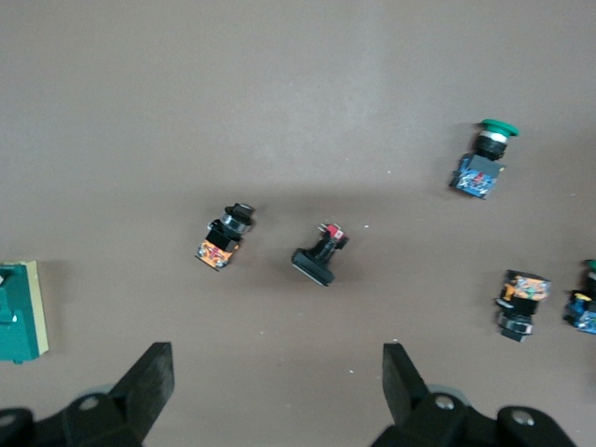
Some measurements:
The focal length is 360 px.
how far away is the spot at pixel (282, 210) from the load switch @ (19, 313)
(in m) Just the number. 0.336
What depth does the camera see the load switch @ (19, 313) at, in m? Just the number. 0.424
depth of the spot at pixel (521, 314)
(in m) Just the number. 0.399
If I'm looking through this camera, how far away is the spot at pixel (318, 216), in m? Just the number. 0.417
